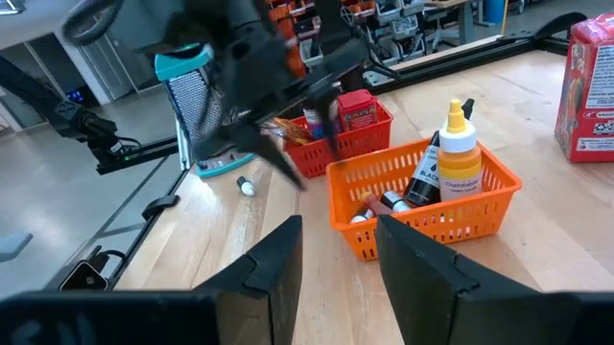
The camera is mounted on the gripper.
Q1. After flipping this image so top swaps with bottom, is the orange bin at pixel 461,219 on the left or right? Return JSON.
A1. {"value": "right"}

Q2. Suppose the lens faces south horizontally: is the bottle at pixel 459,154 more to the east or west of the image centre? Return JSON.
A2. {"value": "west"}

